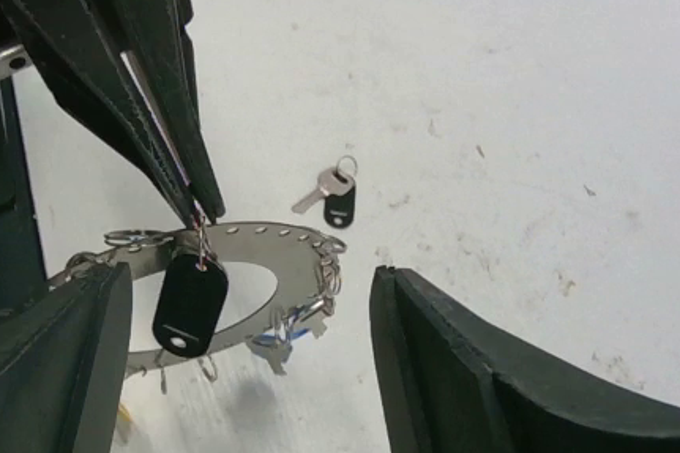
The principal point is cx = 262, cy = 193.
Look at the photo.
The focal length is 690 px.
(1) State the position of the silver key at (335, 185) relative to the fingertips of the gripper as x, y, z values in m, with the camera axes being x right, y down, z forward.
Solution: (0.056, -0.024, 0.363)
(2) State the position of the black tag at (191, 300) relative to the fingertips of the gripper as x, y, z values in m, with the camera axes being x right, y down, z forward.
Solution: (-0.021, 0.018, 0.081)
